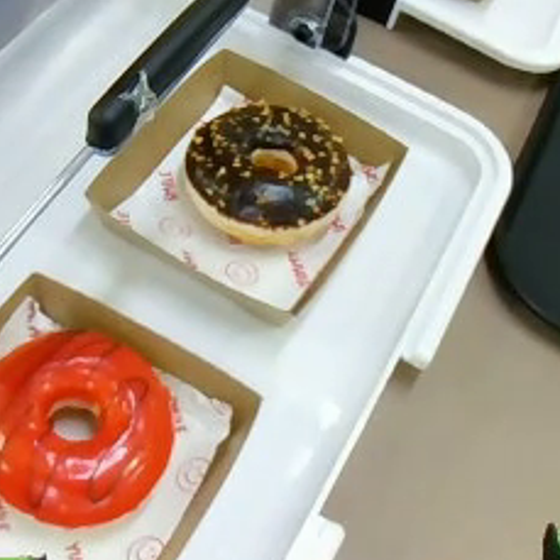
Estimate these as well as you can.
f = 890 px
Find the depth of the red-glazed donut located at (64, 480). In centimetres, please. 36.8
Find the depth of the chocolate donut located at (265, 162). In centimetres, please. 48.7
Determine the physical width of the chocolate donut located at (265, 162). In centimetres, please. 8.8
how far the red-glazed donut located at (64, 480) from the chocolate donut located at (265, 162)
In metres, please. 0.213
